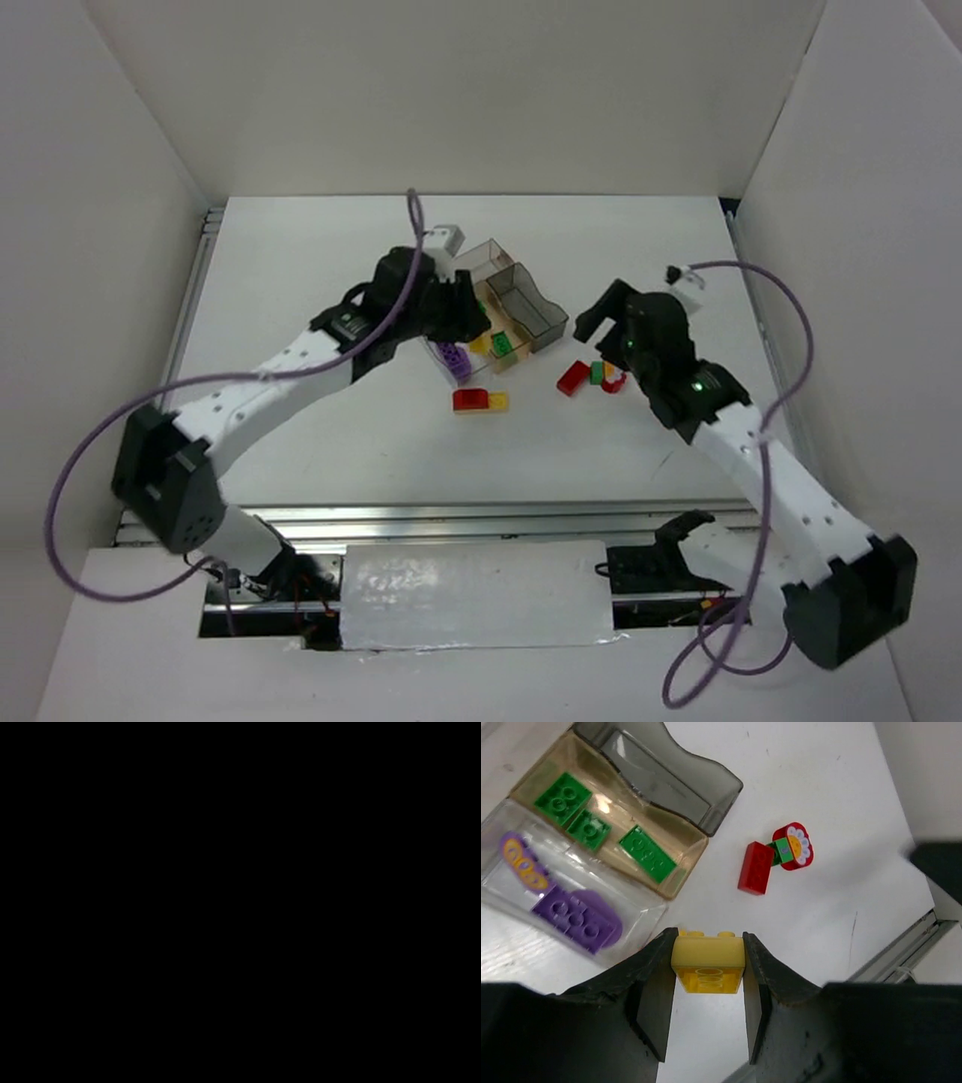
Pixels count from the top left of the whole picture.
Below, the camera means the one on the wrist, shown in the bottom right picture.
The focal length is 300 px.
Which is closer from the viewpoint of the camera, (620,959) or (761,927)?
(620,959)

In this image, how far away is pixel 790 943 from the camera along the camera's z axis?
423mm

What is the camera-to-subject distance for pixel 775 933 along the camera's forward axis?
41.3 centimetres

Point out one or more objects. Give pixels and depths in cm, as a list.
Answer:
- yellow brick (708,961): 12.8 cm
- containers (683,866): 32.6 cm

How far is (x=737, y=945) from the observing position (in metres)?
0.131

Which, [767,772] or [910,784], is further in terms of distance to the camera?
[910,784]

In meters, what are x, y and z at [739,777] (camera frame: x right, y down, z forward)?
(0.025, -0.177, 0.408)

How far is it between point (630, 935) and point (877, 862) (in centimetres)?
43.8

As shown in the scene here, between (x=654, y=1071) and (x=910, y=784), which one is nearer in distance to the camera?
(x=654, y=1071)

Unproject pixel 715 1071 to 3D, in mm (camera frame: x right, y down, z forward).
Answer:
(-7, 205, 361)

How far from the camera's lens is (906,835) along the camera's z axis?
56.5 cm

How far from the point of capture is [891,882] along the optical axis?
534 mm

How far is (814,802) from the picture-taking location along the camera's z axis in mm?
465

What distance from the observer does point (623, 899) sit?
0.327 metres

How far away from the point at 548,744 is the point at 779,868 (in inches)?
12.31

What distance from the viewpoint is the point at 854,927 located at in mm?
484

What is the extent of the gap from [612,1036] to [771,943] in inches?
14.16

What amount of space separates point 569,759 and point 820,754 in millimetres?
381
